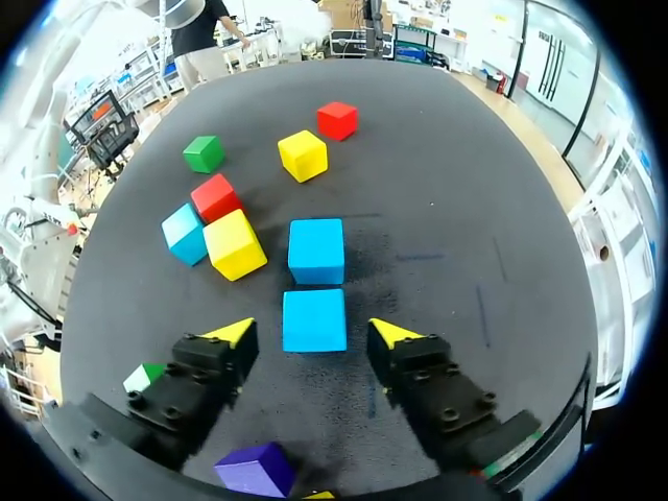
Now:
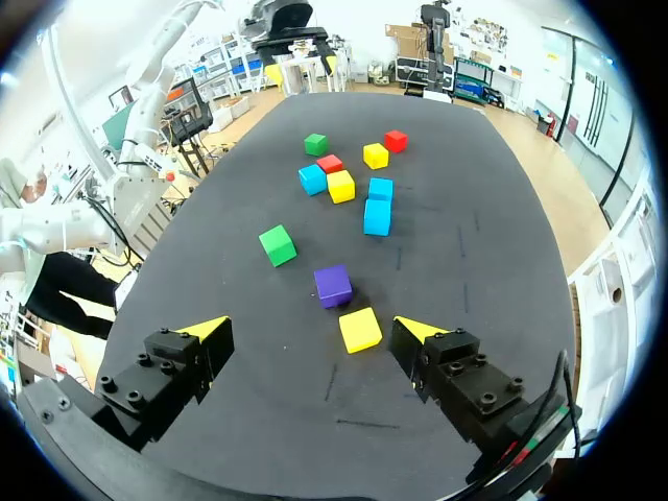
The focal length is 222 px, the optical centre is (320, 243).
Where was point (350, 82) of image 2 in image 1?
[282, 64]
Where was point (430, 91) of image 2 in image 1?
[370, 59]
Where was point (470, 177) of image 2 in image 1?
[468, 169]
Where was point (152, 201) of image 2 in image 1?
[65, 261]
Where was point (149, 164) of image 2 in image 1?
[50, 220]
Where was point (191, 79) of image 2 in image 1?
[110, 93]
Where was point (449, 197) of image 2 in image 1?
[449, 219]
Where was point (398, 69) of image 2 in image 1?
[332, 43]
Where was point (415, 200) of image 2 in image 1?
[391, 242]
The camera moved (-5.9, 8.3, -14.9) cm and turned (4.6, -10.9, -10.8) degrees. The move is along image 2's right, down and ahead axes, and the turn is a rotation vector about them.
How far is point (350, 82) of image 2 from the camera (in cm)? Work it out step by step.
Same point in image 1: (282, 64)
Lens distortion: too large to triangulate
Estimated depth ≈ 309.8 cm
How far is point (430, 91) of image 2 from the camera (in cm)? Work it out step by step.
Same point in image 1: (370, 59)
Lens distortion: too large to triangulate
Estimated depth ≈ 183.3 cm
